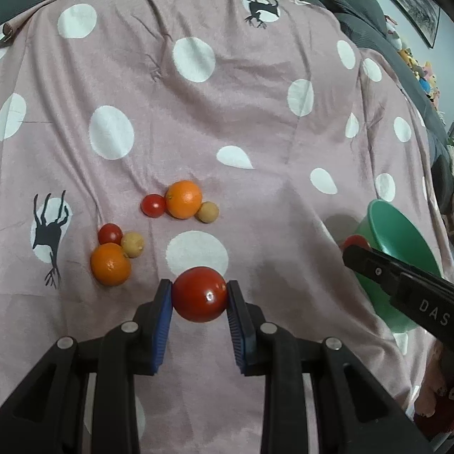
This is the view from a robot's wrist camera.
[request] Which is closer: the green bowl, the cherry tomato located at (x=200, y=290)?
A) the green bowl
B) the cherry tomato
[reply] B
[request] To grasp the orange located at (x=184, y=196), what opening width is needed?
A) 6.3 cm
B) 4.2 cm
[reply] B
